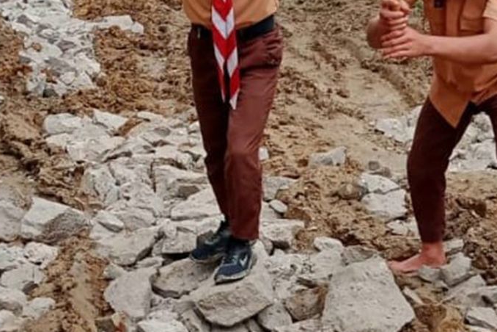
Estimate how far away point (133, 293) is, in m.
4.28
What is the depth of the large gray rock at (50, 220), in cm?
489.1
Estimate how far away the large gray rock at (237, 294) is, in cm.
405.1
